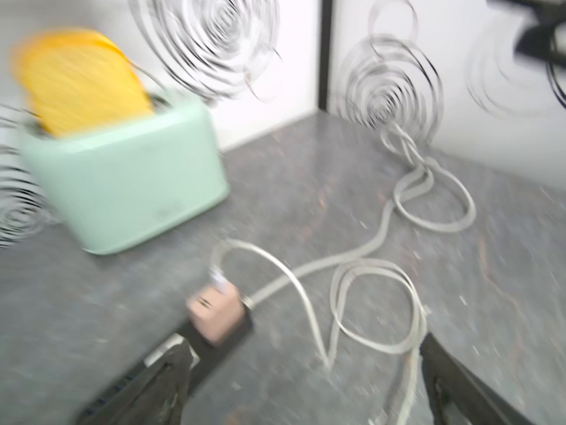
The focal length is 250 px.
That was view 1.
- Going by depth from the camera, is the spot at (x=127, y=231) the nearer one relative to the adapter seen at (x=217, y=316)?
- nope
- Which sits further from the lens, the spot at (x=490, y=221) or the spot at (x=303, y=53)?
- the spot at (x=303, y=53)
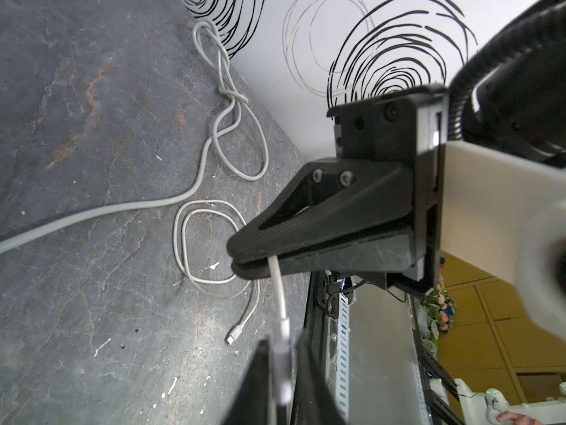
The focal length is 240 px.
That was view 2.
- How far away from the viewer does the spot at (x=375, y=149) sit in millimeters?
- approx. 116 millimeters
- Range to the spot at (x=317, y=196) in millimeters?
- approx. 134 millimeters
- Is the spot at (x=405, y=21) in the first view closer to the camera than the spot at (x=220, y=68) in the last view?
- nope
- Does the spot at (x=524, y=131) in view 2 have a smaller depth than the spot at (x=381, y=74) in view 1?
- yep
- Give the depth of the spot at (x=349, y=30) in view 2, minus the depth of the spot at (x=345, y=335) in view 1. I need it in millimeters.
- 232 millimeters
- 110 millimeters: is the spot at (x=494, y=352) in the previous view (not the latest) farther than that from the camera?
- yep
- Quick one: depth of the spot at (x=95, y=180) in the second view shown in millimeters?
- approx. 245 millimeters
